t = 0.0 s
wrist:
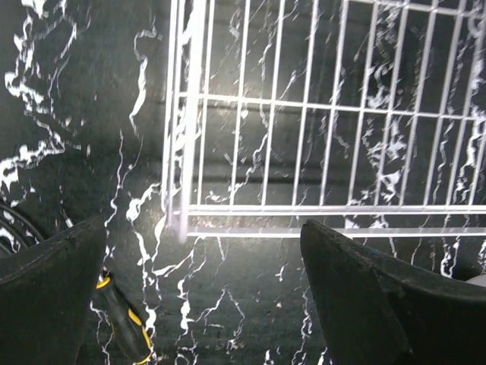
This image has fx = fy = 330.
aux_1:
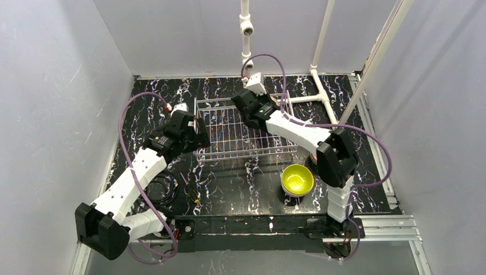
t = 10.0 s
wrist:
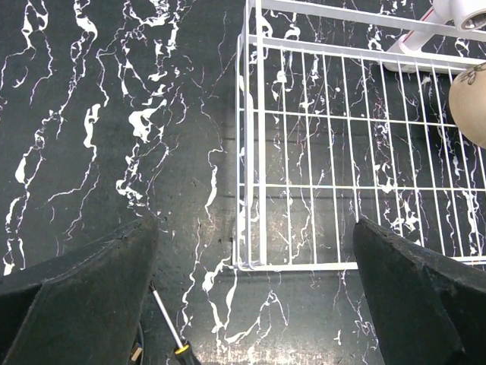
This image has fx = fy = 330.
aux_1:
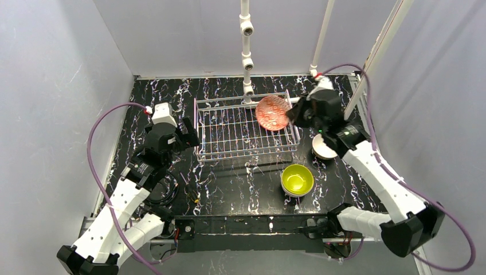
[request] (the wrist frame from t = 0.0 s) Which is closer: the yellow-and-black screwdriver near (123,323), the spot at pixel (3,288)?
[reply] The spot at pixel (3,288)
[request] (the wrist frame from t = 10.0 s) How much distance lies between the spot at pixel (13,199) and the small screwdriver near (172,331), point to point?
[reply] Approx. 20.8 cm
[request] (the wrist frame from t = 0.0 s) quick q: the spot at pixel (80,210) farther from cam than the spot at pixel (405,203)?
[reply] No
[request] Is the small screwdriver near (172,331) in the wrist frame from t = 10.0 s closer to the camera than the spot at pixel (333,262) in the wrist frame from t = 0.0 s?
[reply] No
